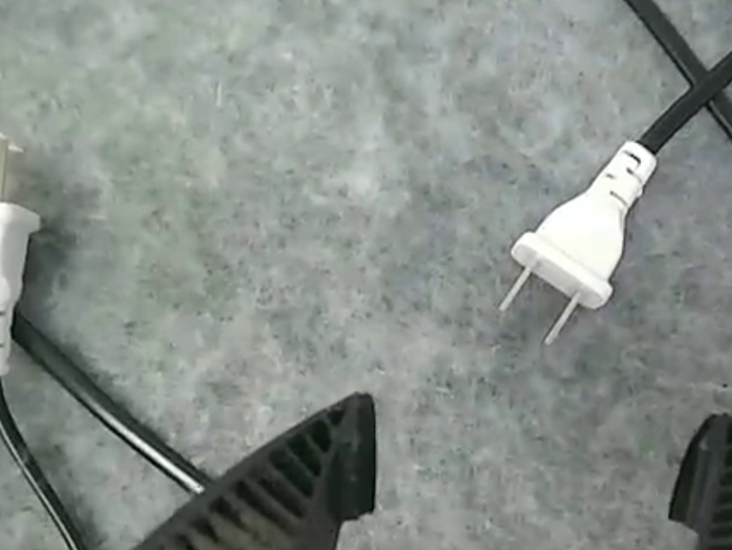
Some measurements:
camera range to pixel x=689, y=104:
18.1 centimeters.
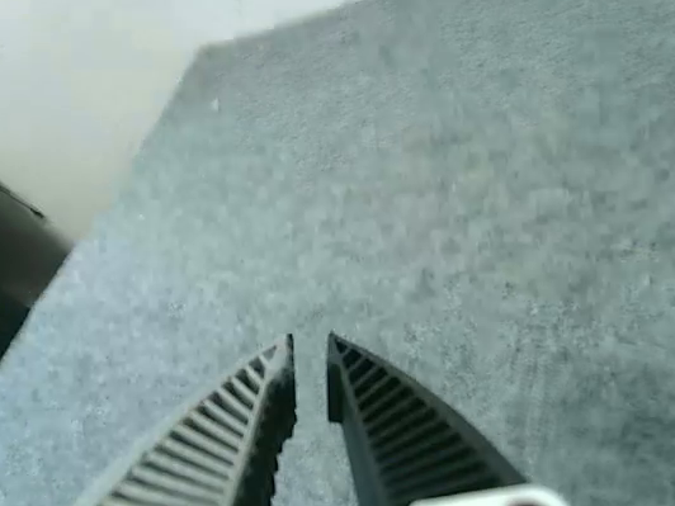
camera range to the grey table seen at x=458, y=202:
29.0 centimeters.
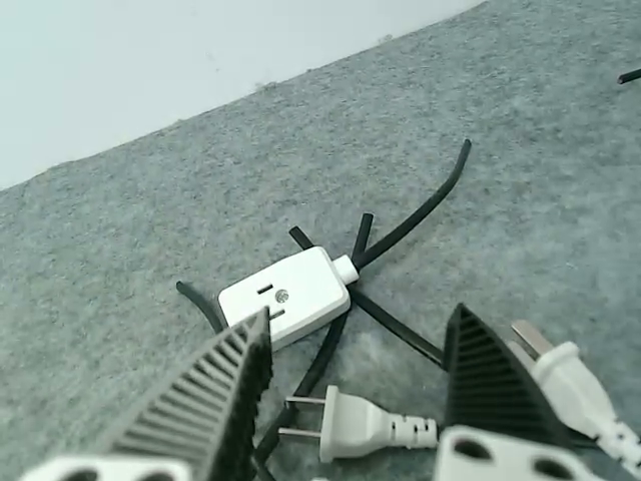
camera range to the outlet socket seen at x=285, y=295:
18.6 centimeters.
